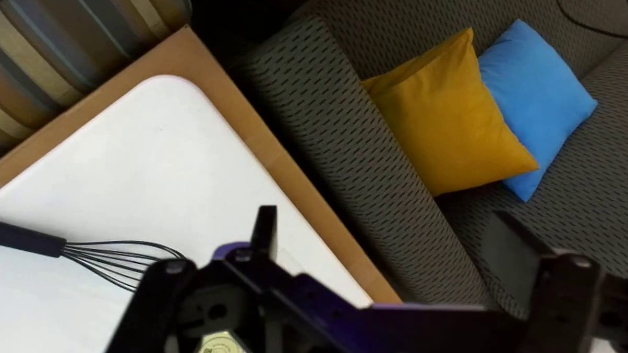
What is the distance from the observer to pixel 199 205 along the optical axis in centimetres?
46.2

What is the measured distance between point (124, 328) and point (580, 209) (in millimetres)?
813

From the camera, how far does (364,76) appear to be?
744 mm

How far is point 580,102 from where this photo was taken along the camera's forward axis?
0.777m

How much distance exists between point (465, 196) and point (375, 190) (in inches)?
11.06

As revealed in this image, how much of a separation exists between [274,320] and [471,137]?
628 millimetres

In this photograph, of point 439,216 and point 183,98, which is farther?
point 439,216

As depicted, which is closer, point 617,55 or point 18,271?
point 18,271

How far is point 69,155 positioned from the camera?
411 millimetres

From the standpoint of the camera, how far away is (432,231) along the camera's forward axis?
2.103ft

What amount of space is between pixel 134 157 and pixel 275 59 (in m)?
0.223

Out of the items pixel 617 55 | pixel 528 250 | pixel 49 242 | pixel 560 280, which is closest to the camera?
pixel 560 280

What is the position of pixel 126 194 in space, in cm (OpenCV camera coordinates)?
(-21.4, 2.1, 43.6)

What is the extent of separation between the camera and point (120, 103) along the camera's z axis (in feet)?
1.369

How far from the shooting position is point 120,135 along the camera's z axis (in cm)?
42.3

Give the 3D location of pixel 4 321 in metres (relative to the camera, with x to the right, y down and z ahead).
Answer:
(-0.342, 0.161, 0.422)

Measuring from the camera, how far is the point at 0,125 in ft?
1.437

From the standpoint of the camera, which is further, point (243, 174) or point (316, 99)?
point (316, 99)

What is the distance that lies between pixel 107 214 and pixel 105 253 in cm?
4.6

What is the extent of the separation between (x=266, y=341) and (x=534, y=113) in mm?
772

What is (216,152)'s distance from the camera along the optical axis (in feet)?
1.501

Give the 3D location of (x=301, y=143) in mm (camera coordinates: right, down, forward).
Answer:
(-19, -49, 573)

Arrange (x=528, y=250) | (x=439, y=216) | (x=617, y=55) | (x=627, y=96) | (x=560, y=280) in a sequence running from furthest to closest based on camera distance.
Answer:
1. (x=617, y=55)
2. (x=627, y=96)
3. (x=439, y=216)
4. (x=528, y=250)
5. (x=560, y=280)
